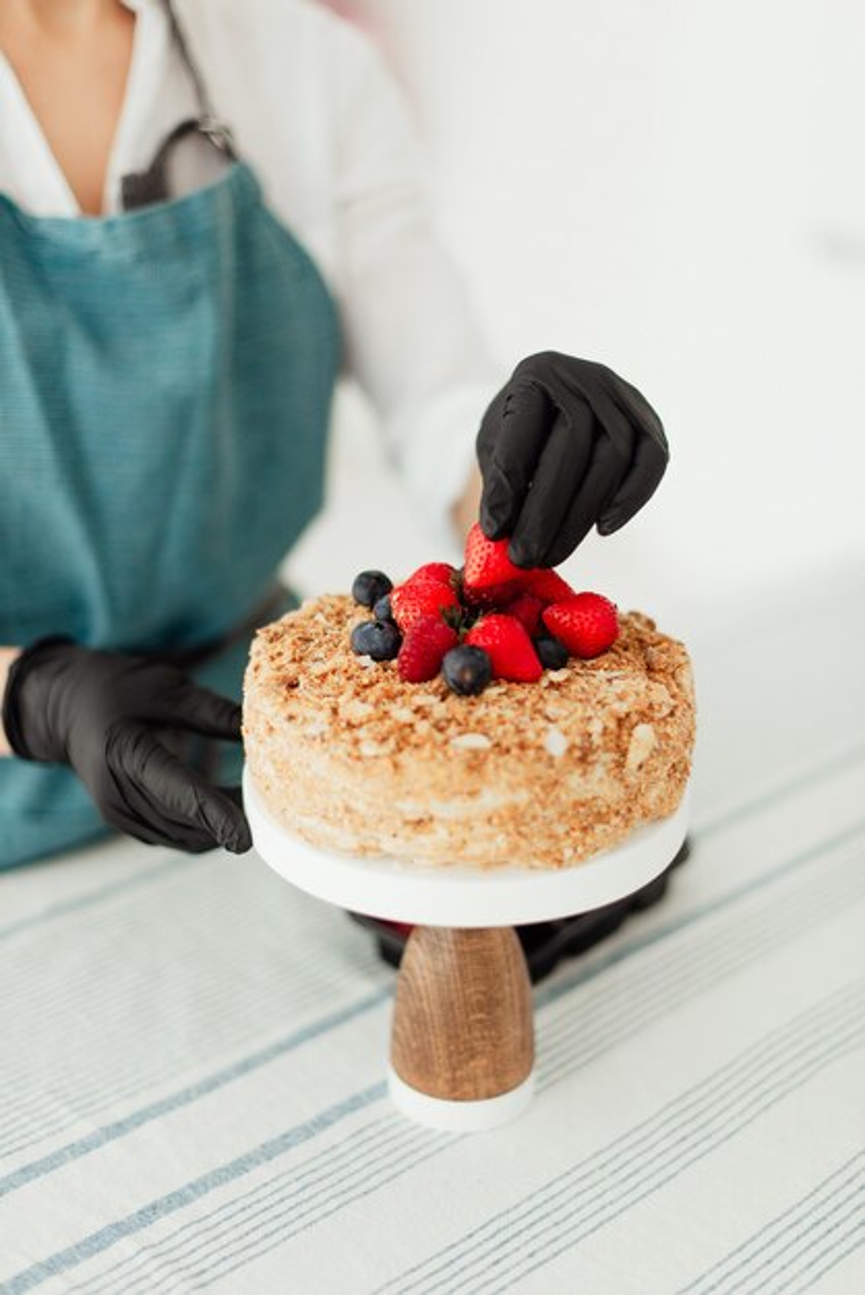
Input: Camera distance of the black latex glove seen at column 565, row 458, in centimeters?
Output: The camera is 76.7 cm from the black latex glove seen at column 565, row 458.
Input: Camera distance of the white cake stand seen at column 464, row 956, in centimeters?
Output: The camera is 78.5 cm from the white cake stand seen at column 464, row 956.
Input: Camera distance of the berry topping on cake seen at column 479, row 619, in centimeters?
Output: The camera is 79.3 cm from the berry topping on cake seen at column 479, row 619.
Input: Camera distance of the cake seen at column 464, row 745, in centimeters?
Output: The camera is 72.5 cm from the cake seen at column 464, row 745.
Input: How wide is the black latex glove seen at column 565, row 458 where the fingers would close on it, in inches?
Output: 3.5 in or so.
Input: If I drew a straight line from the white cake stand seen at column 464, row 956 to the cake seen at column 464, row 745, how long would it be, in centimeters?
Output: That's roughly 10.9 cm.
